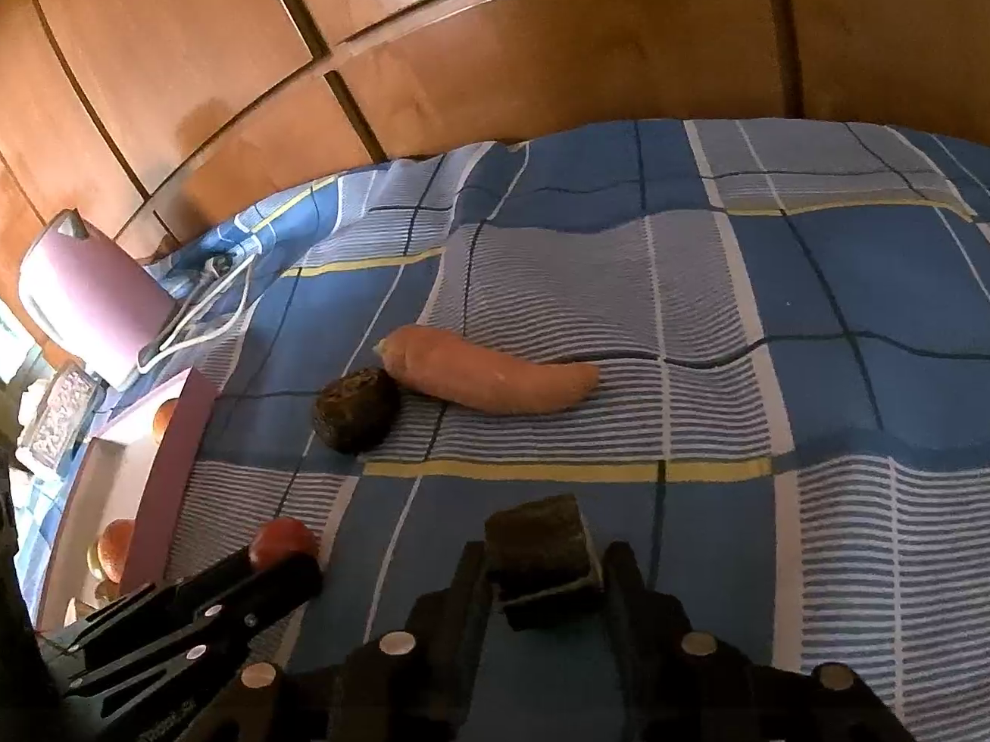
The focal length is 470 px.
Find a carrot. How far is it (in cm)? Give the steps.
Location: (432, 362)
Edge pixels: (476, 408), (490, 349)
Size in pixels = sqrt((490 - 476)**2 + (408 - 349)**2) = 61 px
Physical size ~ 2.4 cm
Distance from the camera = focal length * physical size / size in pixels = 470 * 2.4 / 61 = 18.5 cm
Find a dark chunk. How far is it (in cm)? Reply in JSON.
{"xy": [357, 409], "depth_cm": 18.9}
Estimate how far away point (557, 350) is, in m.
0.190
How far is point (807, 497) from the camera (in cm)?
12.0
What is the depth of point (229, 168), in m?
0.383
